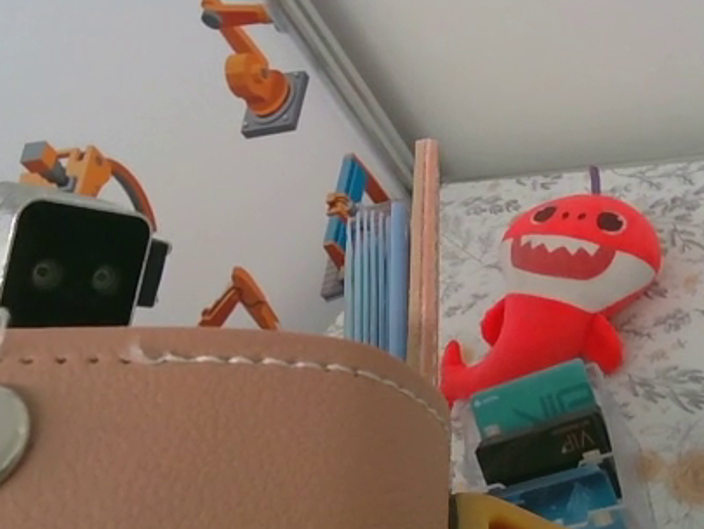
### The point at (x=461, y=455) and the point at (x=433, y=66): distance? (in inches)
20.6 inches.

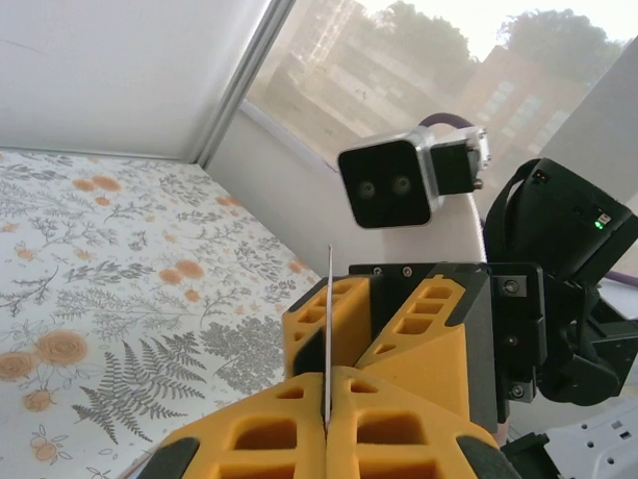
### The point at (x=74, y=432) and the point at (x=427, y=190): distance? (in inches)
13.0 inches.

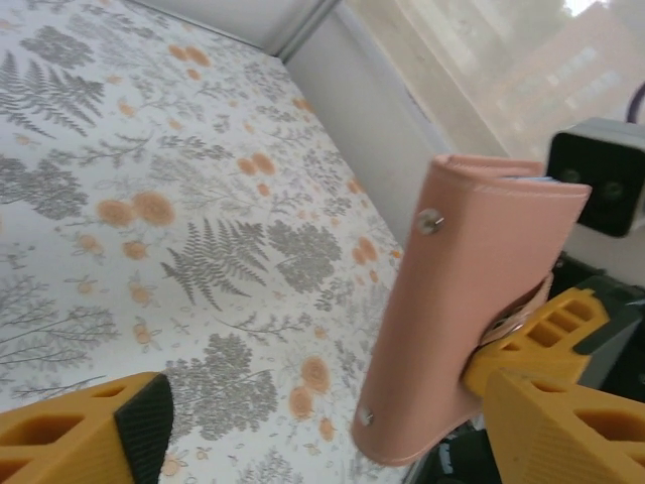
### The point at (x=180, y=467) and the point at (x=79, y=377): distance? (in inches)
3.7 inches.

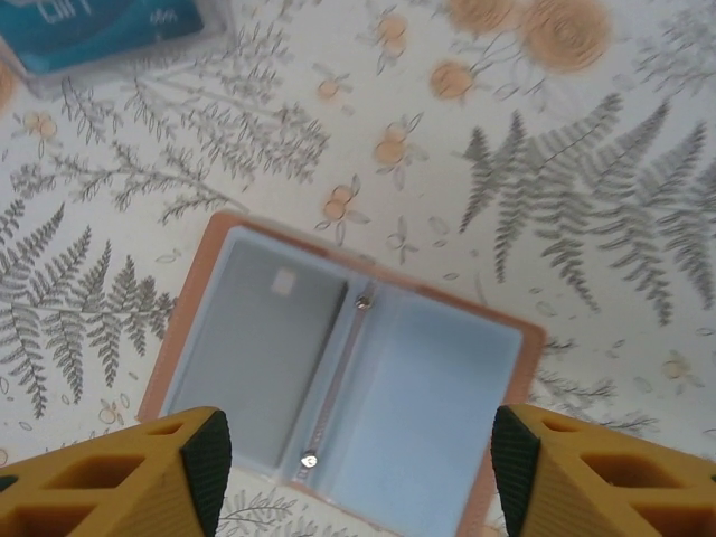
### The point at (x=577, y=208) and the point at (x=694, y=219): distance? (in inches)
2.0 inches.

